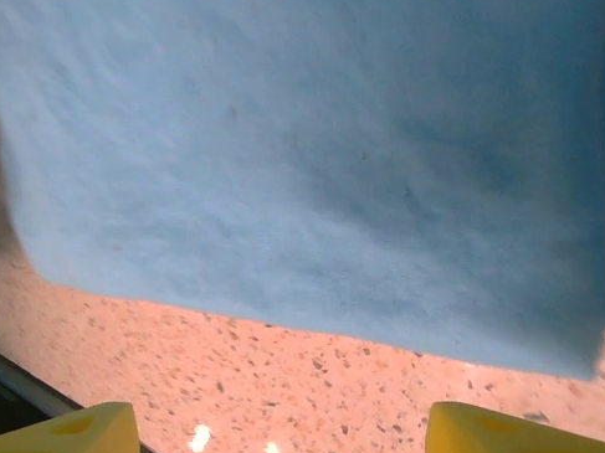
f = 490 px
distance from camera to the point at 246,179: 16cm
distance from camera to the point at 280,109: 15cm
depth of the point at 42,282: 28cm
